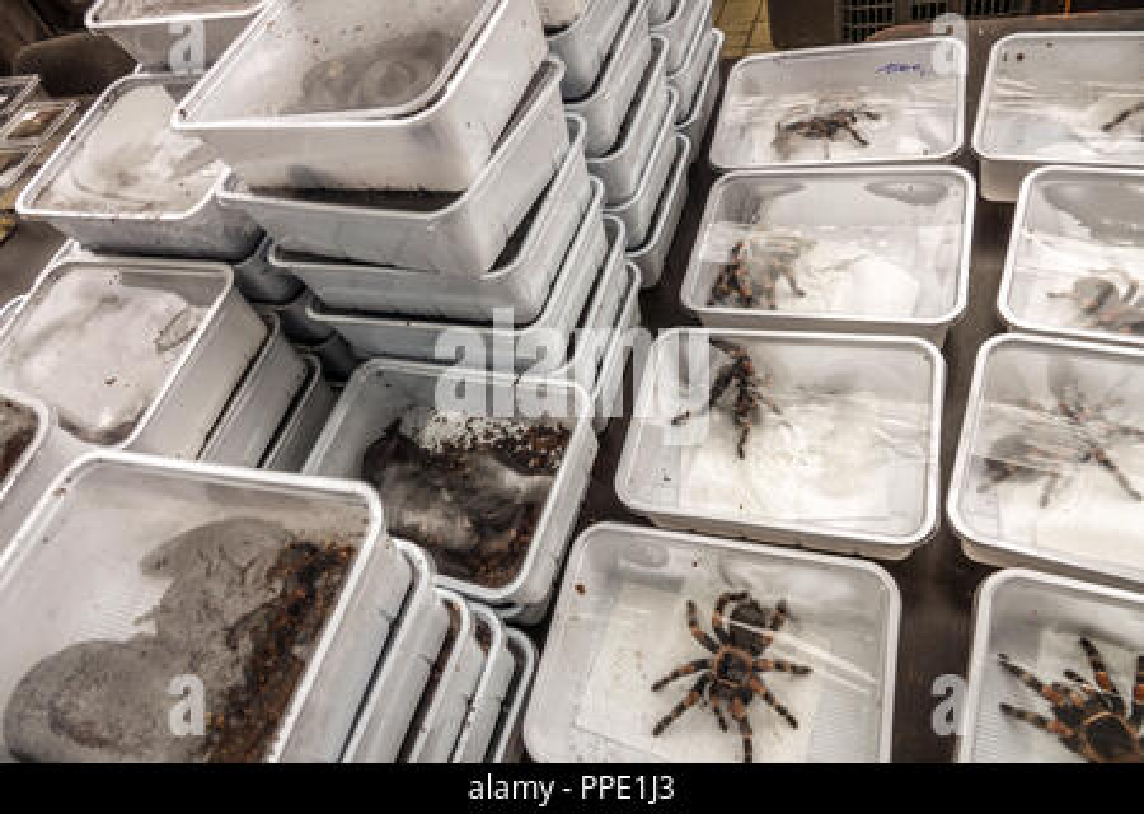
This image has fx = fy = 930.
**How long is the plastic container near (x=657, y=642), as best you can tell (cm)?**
Maybe 17.6 cm.

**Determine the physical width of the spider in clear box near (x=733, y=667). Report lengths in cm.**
It's about 6.6 cm across.

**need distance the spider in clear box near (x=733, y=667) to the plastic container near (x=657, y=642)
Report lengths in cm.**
Close to 4.5 cm.

